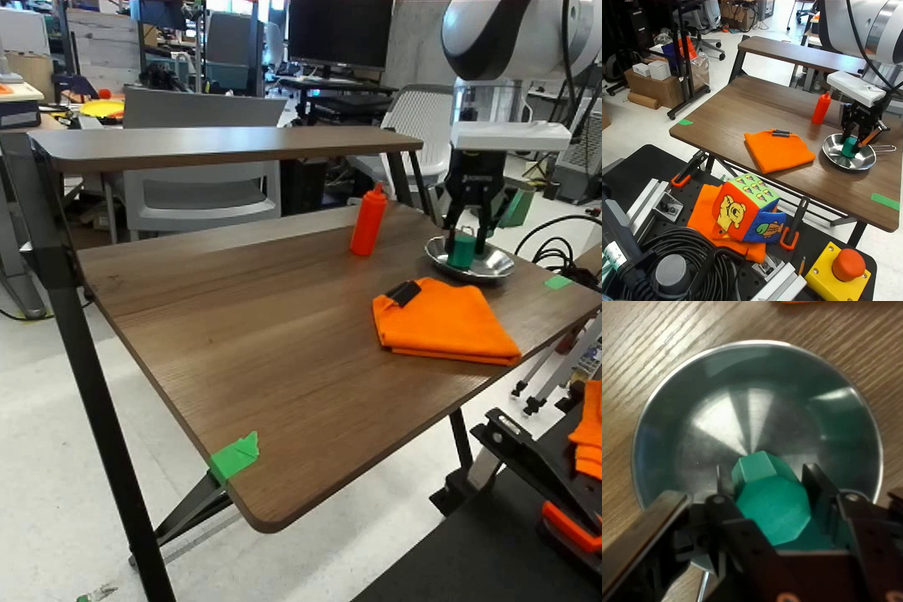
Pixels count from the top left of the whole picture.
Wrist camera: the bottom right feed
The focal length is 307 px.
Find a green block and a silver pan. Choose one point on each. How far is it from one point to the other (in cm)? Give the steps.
Green block: at (775, 512), depth ≈ 14.8 cm
Silver pan: at (674, 438), depth ≈ 19.8 cm
Gap in the image plane ≈ 6.7 cm
Depth gap = 19.8 - 14.8 = 5.0 cm
Distance = √(gap in the image plane² + depth gap²) = √(6.7² + 5.0²) = 8.4 cm
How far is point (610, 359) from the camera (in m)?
0.196
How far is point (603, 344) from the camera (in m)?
0.195
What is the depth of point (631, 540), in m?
0.100
